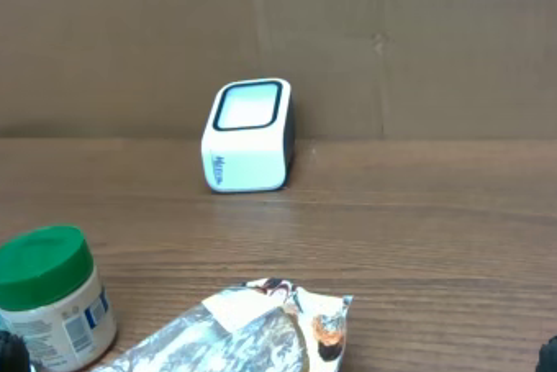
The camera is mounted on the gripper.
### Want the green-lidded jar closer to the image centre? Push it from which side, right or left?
left

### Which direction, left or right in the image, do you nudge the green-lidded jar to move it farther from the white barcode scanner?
left

